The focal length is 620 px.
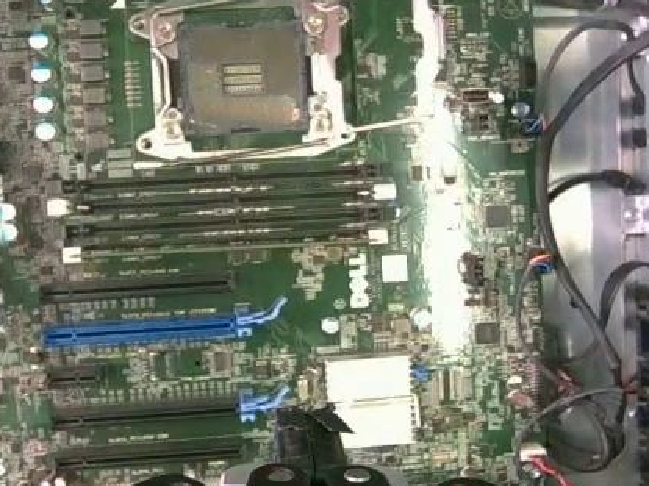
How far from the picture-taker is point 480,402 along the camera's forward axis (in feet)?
1.033

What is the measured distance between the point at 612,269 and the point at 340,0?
19.8cm

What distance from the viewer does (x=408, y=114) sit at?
299 millimetres

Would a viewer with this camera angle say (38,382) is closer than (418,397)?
Yes

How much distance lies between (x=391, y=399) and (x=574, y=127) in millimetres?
169

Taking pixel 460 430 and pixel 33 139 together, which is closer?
pixel 33 139

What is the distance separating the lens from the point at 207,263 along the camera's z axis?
290mm

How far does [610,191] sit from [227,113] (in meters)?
0.204

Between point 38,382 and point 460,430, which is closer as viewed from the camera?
point 38,382

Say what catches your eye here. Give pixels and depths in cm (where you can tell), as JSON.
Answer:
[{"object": "bare socket", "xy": [243, 74], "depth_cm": 28.7}, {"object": "motherboard", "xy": [408, 91]}]

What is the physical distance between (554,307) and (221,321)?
17.2 cm

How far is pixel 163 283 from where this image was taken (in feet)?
0.930

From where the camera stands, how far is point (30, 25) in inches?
10.76

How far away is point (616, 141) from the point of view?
332 millimetres

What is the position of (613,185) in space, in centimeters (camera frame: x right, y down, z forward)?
(14.5, -2.9, 32.0)

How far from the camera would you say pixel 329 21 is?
0.283 meters

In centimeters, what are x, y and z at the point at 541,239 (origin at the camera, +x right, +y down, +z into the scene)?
(10.7, -0.2, 31.3)

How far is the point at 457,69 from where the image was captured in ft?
0.993
